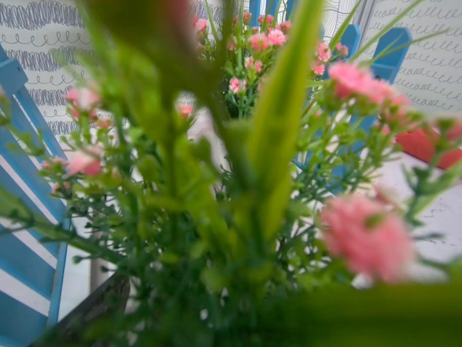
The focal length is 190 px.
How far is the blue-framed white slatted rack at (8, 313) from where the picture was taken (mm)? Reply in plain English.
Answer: Roughly 115 millimetres from the viewpoint.
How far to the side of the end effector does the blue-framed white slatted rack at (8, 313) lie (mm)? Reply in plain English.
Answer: 129 millimetres left, approximately.
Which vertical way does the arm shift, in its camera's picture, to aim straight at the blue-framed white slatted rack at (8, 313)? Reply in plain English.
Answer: Down, as the camera sees it.
